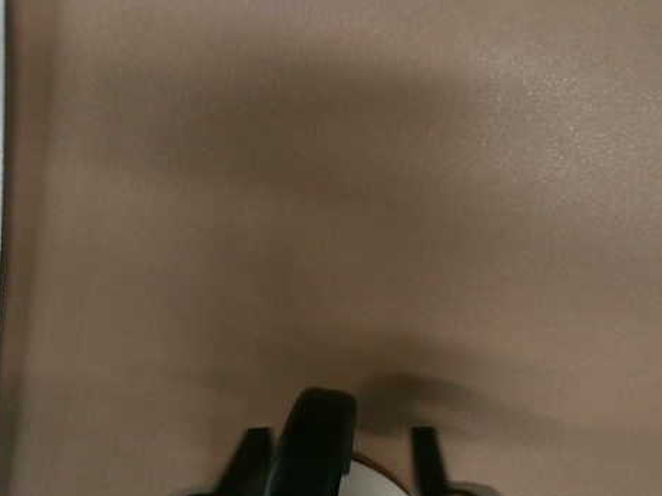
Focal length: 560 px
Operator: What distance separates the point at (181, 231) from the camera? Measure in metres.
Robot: 0.178 metres
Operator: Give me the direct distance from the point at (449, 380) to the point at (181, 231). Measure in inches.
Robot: 3.8 inches
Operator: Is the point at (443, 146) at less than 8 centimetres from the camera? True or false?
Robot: false
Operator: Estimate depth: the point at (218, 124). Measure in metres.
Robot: 0.169 metres
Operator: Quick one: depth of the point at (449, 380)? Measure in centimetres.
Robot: 17.5 centimetres
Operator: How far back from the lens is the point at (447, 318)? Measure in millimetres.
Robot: 171 millimetres
